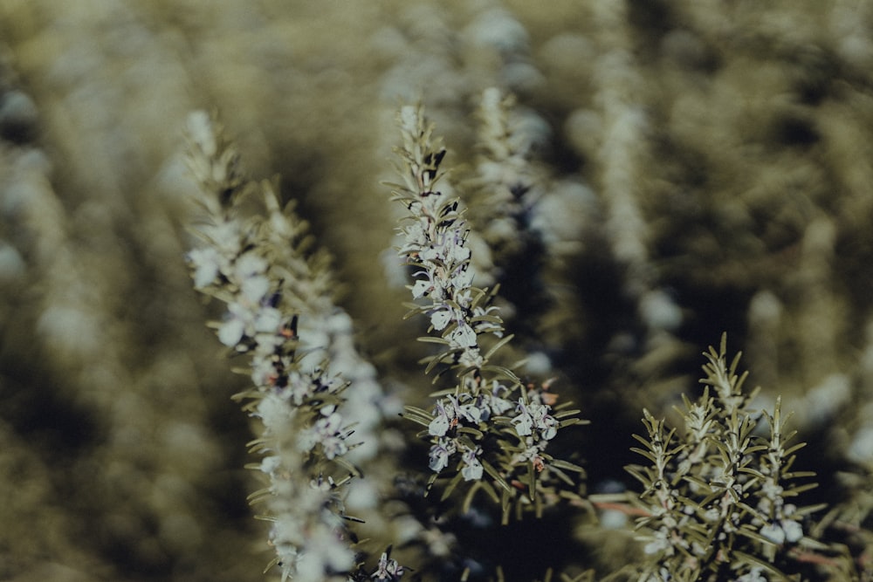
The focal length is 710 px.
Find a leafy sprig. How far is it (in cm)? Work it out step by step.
Position in the image: (467, 343)
Endpoints: (401, 109), (519, 514)
Apparent size = √((519 - 401)² + (514 - 109)²) = 422 px
True size ≈ 13.5 cm
Distance from the camera = focal length × true size / apparent size = 710 × 13.5 / 422 = 22.7 cm
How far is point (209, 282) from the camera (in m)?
0.215
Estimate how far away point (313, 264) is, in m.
0.292
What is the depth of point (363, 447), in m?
0.304
